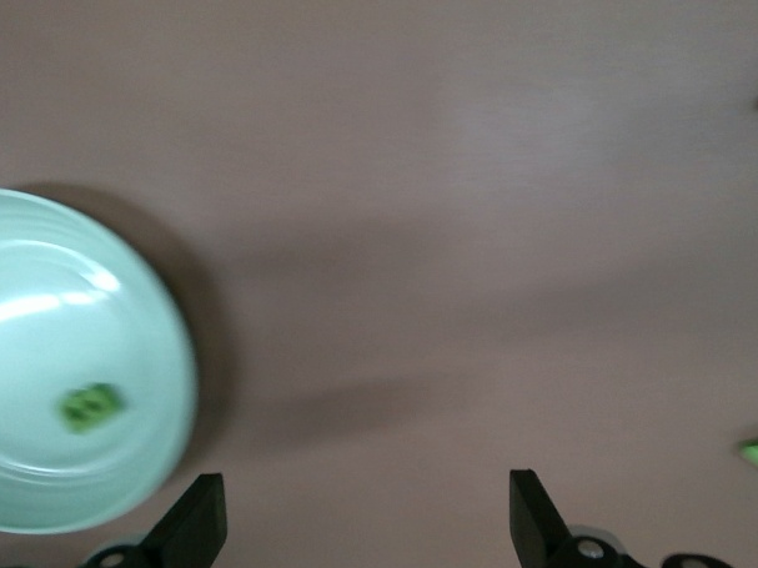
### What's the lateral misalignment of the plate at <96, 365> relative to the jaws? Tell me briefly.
6.6 inches left, more or less.

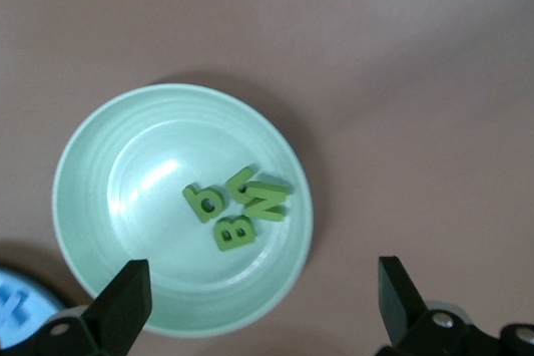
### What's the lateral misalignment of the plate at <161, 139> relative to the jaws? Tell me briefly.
3.5 inches left, more or less.

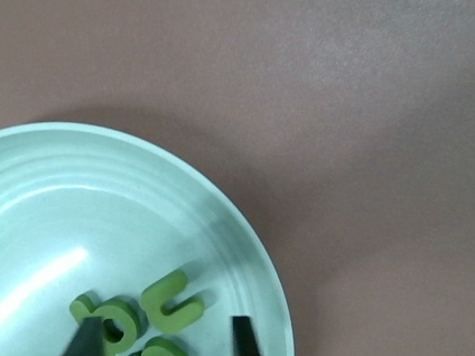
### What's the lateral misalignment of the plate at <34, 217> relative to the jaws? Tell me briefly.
2.6 inches left, more or less.

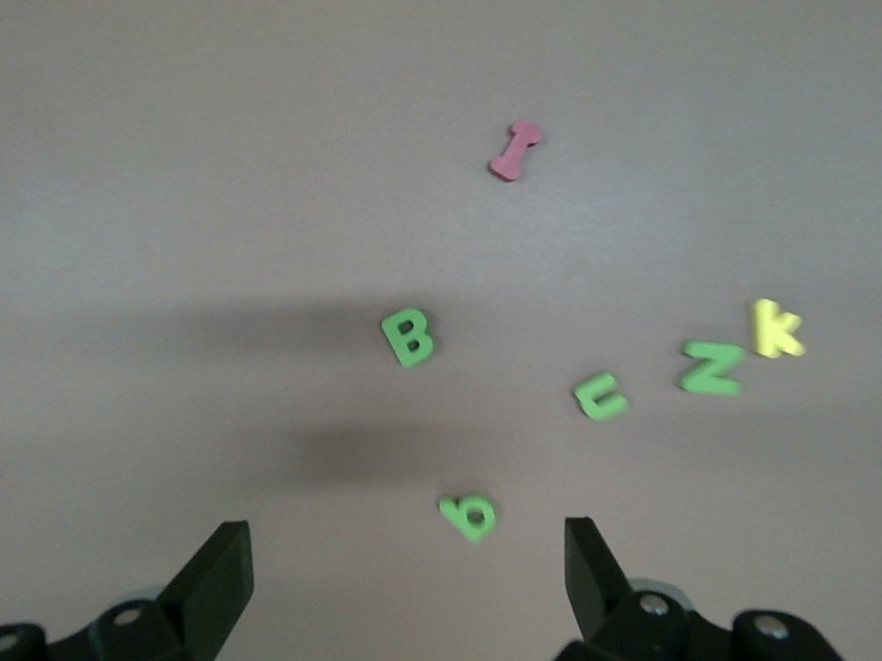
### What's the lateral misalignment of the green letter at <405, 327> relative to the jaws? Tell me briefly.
0.4 inches left, more or less.

